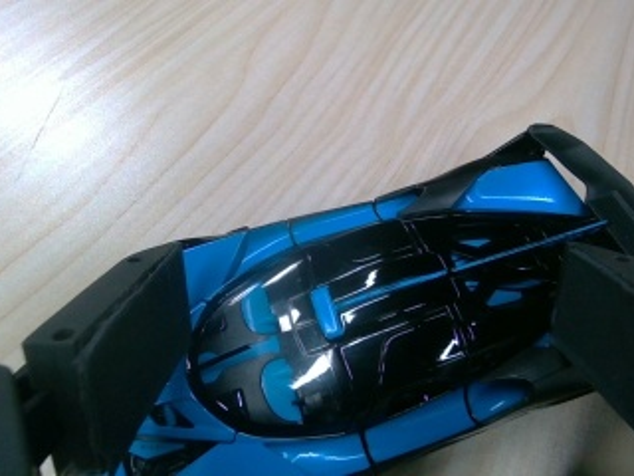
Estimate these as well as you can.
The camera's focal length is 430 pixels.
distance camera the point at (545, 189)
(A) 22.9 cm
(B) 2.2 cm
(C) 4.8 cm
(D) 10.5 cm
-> D
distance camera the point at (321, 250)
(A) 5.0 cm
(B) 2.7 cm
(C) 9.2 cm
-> C
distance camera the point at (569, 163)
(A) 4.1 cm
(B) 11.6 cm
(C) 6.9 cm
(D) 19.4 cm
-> B
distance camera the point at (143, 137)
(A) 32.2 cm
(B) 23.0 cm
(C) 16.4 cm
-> C
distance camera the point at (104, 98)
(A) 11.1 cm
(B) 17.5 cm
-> B
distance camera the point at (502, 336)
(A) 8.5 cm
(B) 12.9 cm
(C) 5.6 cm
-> A
